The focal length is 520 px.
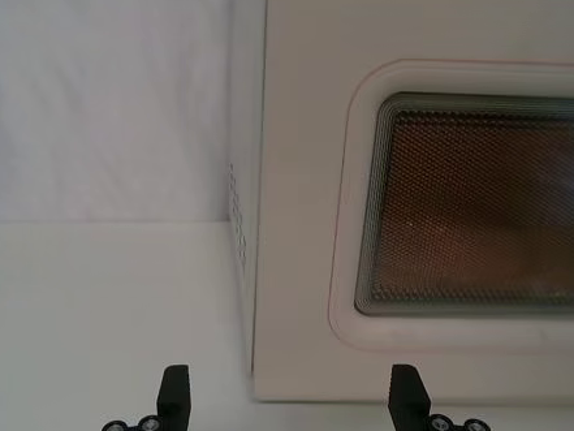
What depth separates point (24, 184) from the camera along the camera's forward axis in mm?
526

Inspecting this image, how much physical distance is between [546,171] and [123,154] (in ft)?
1.32

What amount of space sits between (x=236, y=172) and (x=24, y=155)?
230 mm

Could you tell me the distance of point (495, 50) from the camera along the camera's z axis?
23.3 centimetres

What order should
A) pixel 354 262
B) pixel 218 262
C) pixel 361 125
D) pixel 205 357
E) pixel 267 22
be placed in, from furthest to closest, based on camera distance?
pixel 218 262, pixel 205 357, pixel 354 262, pixel 361 125, pixel 267 22

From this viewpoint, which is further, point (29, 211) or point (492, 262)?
point (29, 211)

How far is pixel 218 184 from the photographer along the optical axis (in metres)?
0.56

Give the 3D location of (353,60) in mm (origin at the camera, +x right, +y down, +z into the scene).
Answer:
(28, -66, 220)

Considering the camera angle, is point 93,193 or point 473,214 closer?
point 473,214

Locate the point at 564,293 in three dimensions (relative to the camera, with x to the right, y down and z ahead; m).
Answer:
(0.160, 0.045, 0.306)

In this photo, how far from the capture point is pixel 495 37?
0.23m

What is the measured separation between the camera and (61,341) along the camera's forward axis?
0.37 meters

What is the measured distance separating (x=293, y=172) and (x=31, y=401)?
0.761 feet

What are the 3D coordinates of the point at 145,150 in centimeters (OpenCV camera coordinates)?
(-14.9, -6.8, 53.3)

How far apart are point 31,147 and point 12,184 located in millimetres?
47

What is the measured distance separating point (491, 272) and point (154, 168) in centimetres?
36.6

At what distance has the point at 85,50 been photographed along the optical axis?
481 millimetres

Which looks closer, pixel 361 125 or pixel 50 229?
pixel 361 125

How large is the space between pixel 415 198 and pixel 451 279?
5.6 cm

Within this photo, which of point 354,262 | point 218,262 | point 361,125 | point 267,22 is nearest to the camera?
point 267,22

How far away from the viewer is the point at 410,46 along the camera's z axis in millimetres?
223

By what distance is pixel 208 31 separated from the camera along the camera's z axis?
0.49 meters

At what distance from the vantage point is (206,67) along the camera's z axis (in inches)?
19.95
